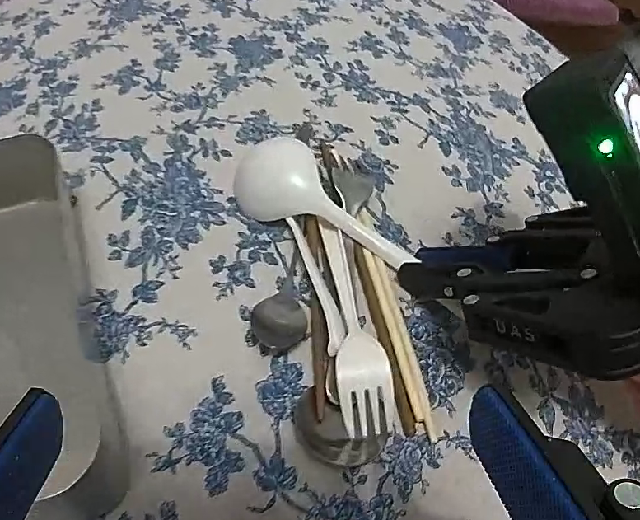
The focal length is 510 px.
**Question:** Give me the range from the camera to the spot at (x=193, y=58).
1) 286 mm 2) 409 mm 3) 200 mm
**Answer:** 2)

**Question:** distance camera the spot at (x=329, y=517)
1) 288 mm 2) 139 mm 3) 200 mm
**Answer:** 3)

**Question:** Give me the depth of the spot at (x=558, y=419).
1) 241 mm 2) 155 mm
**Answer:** 1)

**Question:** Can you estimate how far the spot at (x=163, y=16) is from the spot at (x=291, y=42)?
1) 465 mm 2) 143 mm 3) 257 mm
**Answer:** 2)

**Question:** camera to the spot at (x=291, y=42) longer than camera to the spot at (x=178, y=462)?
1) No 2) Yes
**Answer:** 2)

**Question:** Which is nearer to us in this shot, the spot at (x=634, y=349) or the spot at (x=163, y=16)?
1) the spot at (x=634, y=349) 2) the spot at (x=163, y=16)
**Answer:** 1)

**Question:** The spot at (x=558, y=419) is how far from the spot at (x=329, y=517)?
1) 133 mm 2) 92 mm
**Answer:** 1)

